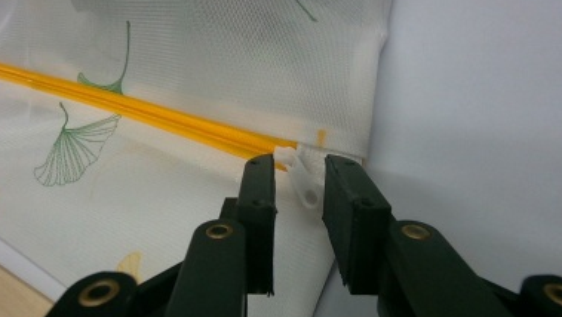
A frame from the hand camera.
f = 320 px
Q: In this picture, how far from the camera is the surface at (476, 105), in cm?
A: Its depth is about 12.7 centimeters.
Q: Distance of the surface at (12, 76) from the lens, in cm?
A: Estimated at 23.2 centimeters.
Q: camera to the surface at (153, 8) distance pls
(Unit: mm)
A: 181 millimeters or so.
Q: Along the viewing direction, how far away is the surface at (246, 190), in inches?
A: It's about 3.3 inches away.
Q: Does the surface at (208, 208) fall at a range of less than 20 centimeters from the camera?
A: yes
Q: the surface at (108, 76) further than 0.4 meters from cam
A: no
